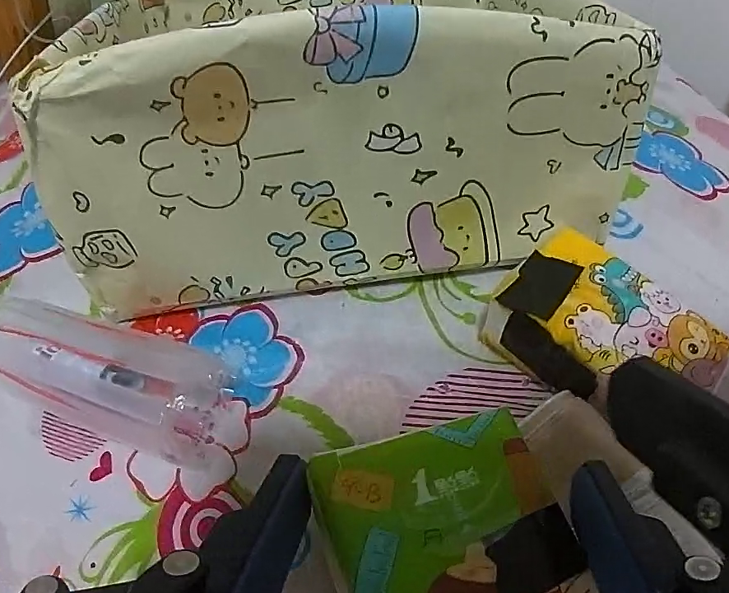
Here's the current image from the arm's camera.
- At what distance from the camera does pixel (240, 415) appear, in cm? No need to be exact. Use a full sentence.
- Pixel (240, 415) lies at roughly 15 centimetres from the camera.
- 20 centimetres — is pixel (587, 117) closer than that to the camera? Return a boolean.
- True
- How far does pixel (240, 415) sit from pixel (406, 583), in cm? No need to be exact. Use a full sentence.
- The distance of pixel (406, 583) from pixel (240, 415) is about 8 centimetres.
